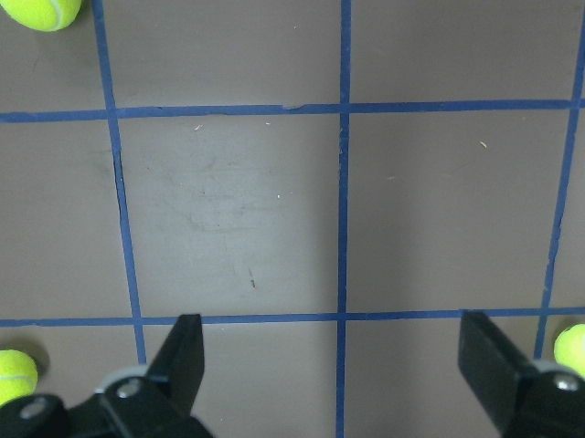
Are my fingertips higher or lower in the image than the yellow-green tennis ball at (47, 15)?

Lower.

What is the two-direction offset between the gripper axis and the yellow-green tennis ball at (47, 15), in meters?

Left by 0.237 meters, up by 0.167 meters.

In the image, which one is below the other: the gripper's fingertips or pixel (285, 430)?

Pixel (285, 430).

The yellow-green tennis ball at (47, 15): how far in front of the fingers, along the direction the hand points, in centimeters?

24.6 centimeters.

